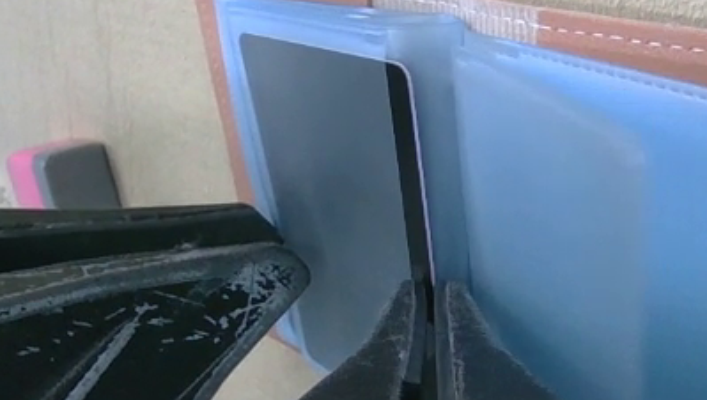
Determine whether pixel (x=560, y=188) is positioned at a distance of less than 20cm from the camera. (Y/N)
Y
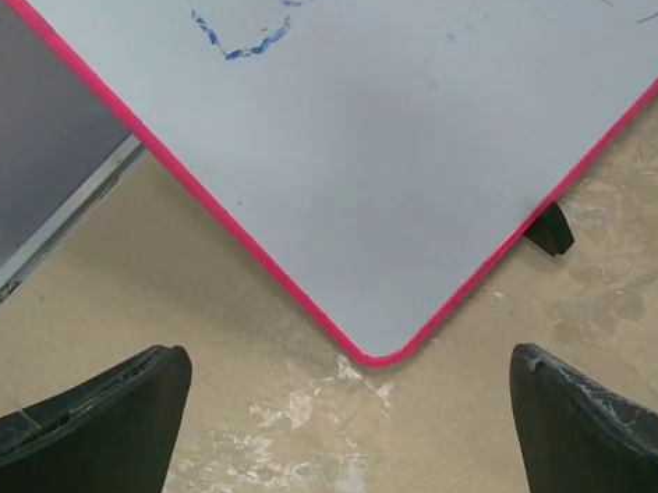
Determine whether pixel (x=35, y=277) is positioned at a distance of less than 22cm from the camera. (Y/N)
N
